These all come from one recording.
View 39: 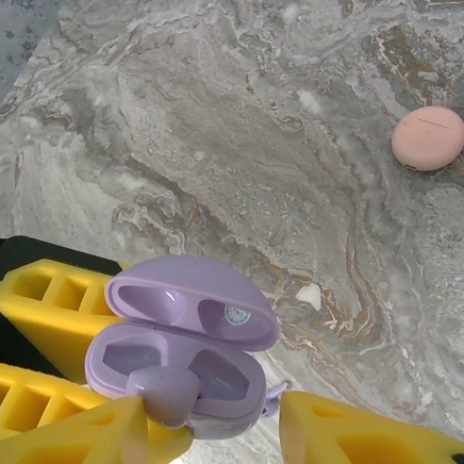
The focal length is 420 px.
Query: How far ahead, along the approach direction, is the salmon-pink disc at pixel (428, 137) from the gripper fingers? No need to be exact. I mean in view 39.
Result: ~24 centimetres
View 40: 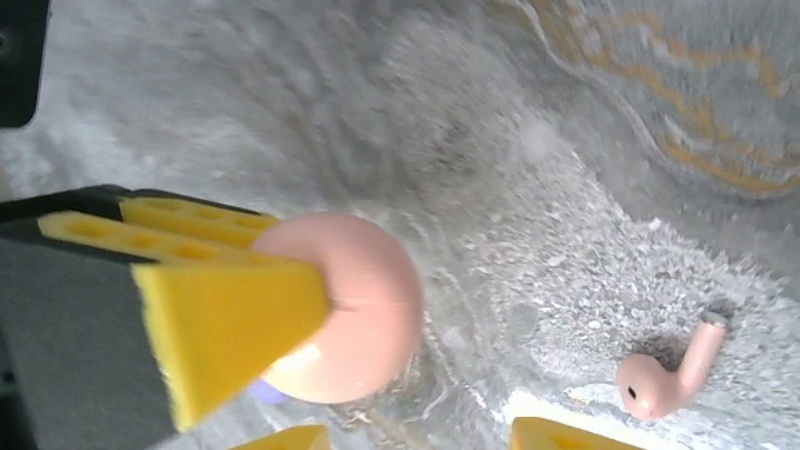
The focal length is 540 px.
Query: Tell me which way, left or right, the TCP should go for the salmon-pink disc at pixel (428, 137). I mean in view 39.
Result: right
